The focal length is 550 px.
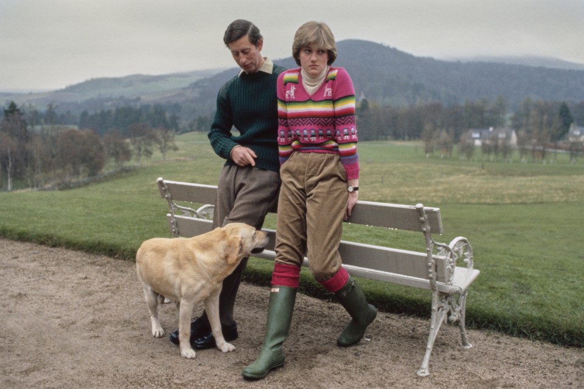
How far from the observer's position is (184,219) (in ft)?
19.0

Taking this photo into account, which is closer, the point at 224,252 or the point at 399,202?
the point at 224,252

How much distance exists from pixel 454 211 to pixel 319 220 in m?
31.3

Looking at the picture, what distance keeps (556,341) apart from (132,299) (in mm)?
4169

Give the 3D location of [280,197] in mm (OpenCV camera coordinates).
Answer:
(-87, 26, 4273)

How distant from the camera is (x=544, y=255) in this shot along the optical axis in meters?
15.0

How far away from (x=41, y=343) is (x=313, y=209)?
2.58 meters

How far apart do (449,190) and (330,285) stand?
4226 cm

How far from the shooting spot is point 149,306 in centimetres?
471

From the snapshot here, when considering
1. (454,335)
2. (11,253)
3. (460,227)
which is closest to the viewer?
(454,335)

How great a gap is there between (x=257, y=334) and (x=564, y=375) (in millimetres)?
2475

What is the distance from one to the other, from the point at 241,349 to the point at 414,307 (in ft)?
6.58

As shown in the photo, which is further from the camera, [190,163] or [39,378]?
[190,163]

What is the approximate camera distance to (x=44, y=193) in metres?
19.2

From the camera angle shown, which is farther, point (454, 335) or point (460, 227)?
point (460, 227)

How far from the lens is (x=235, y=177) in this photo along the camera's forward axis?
15.1 feet

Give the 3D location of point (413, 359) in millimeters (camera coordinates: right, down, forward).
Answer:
(963, 1310, 4395)

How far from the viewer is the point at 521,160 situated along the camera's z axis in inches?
2884

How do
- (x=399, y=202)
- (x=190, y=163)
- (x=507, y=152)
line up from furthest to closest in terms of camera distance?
1. (x=507, y=152)
2. (x=190, y=163)
3. (x=399, y=202)

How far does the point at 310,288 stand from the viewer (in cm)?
629

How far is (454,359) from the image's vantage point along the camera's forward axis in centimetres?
442

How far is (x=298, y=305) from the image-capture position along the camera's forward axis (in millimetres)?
5820

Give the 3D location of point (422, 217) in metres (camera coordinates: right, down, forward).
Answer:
(0.93, 0.17, 3.93)
